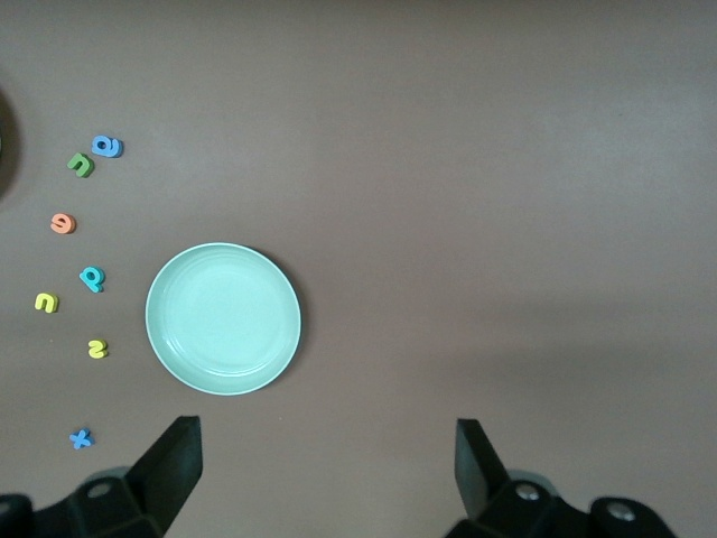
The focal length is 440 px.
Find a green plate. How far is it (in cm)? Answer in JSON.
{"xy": [223, 318], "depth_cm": 57.0}
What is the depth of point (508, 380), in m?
0.58
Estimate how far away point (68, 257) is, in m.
0.57
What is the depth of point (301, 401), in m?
0.59
